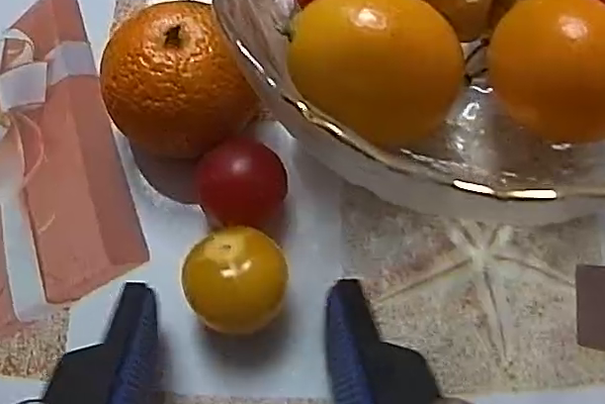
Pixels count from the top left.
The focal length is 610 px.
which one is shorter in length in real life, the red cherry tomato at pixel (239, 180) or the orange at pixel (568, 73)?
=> The red cherry tomato
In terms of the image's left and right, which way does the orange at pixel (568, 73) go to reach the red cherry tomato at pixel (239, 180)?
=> Left
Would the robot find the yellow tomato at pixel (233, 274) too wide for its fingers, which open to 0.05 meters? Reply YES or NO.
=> NO
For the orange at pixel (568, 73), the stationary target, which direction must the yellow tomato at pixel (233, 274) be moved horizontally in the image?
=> Right
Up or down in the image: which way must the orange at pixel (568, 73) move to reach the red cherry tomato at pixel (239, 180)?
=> Down
